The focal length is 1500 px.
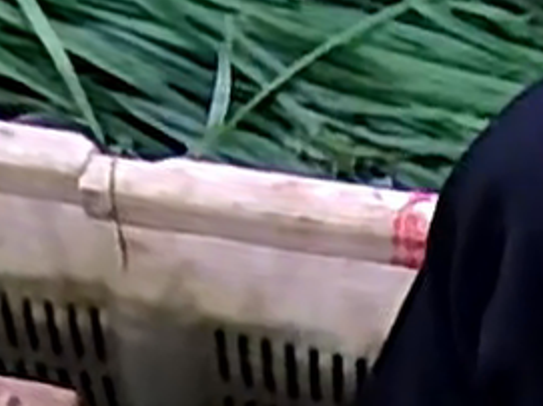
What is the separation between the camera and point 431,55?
29.99 inches

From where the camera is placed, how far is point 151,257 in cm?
63.9

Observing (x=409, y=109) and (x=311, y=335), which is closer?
(x=311, y=335)

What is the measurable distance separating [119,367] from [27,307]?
0.168ft

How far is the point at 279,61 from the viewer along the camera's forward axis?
751mm

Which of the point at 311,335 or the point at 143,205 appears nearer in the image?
the point at 143,205

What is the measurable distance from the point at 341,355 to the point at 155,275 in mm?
88

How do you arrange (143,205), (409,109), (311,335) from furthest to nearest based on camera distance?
(409,109) → (311,335) → (143,205)

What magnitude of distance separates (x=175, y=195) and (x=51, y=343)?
0.516 ft

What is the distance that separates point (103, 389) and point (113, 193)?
0.17 m

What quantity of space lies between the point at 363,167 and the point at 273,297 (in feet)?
0.30

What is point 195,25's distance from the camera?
0.76 meters

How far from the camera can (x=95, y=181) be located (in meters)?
0.58

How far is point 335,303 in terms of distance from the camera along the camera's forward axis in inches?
24.84

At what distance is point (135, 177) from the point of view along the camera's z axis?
22.95 inches

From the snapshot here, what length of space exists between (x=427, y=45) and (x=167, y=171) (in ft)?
0.75

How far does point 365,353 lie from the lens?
65.0 cm

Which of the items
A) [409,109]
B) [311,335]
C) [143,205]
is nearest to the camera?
[143,205]

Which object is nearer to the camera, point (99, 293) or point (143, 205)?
point (143, 205)

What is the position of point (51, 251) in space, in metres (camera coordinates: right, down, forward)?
(-0.095, 0.021, 0.657)

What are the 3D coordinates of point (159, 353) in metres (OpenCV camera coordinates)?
(-0.051, 0.068, 0.687)

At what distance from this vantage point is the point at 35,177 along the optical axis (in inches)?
23.28

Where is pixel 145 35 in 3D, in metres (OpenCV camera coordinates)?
(-0.064, -0.085, 0.762)
